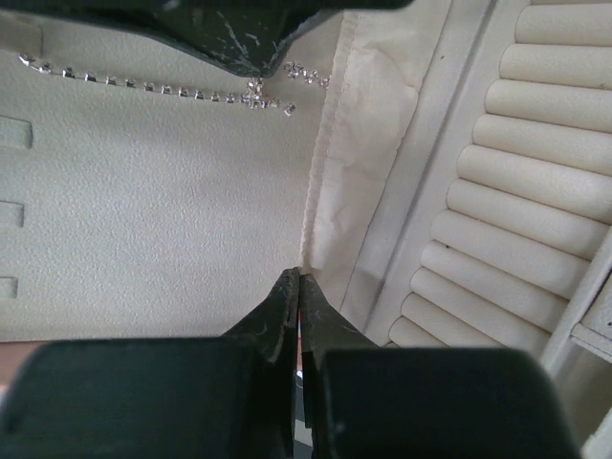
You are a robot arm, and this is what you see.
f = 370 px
how far away is the spot at pixel [289, 40] from the camera in this shot
(Unit: centimetres) No need to be exact.
9cm
Depth reading at the spot at pixel [223, 242] (centimetres)? No need to be exact.
15cm
Where along the depth axis is the spot at pixel [314, 302], counting from the camera (centimetres)? No need to be exact.
11cm
